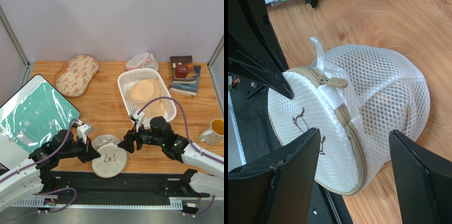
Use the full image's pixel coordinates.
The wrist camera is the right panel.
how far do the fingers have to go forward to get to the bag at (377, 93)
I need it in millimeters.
61mm.
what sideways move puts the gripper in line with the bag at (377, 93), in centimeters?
Right 2.4cm.
